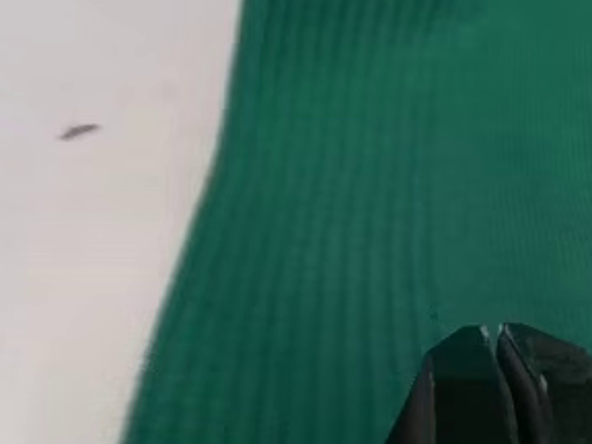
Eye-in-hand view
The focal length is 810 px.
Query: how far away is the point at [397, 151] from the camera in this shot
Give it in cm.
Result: 12.8 centimetres
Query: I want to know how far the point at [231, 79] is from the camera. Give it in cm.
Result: 15.7 centimetres
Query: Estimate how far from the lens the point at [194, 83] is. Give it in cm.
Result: 16.0 centimetres
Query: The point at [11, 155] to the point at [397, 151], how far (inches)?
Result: 3.0 inches
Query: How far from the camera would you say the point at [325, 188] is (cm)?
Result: 12.7 centimetres
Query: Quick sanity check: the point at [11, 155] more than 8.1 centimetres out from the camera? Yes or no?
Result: yes
